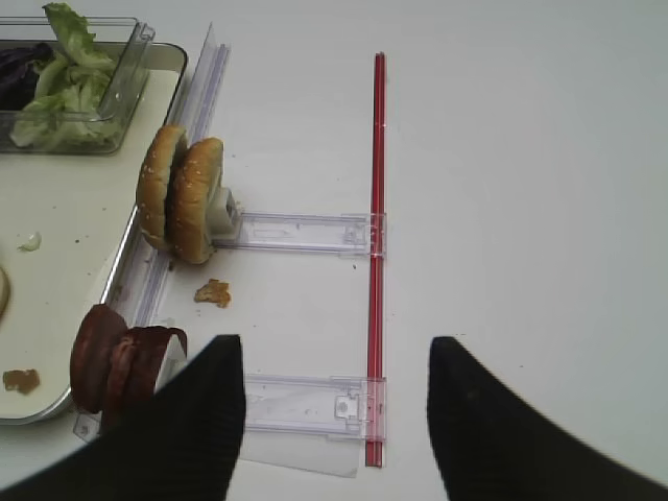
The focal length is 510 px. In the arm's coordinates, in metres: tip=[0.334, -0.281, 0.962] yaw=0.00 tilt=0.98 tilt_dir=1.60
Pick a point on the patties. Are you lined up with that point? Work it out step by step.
Patties: at (116, 359)
Going straight down, the gripper lands: below the image
Error right in the image ≈ -0.127 m
Error up in the image ≈ 0.062 m
Image right, in the arm's axes = (cos(yaw), sin(yaw)) = (cos(0.00), sin(0.00)) = (1.000, 0.000)
Image up, in the arm's axes = (-sin(yaw), cos(yaw)) = (0.000, 1.000)
Move = error right * image right + error up * image up = -0.127 * (1.000, 0.000) + 0.062 * (0.000, 1.000) = (-0.127, 0.062) m
Target = tip + move = (0.334, -0.281) + (-0.127, 0.062) = (0.207, -0.219) m
Length of the move = sqrt((-0.127)^2 + 0.062^2) = 0.141 m
Lined up (within 0.02 m)? 0.141 >= 0.02, so no
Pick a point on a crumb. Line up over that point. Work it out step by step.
Crumb: at (212, 292)
Going straight down, the gripper lands: below the image
Error right in the image ≈ -0.098 m
Error up in the image ≈ 0.135 m
Image right, in the arm's axes = (cos(yaw), sin(yaw)) = (cos(0.00), sin(0.00)) = (1.000, 0.000)
Image up, in the arm's axes = (-sin(yaw), cos(yaw)) = (0.000, 1.000)
Move = error right * image right + error up * image up = -0.098 * (1.000, 0.000) + 0.135 * (0.000, 1.000) = (-0.098, 0.135) m
Target = tip + move = (0.334, -0.281) + (-0.098, 0.135) = (0.236, -0.146) m
Length of the move = sqrt((-0.098)^2 + 0.135^2) = 0.167 m
Lined up already (within 0.02 m)? 0.167 >= 0.02, so no
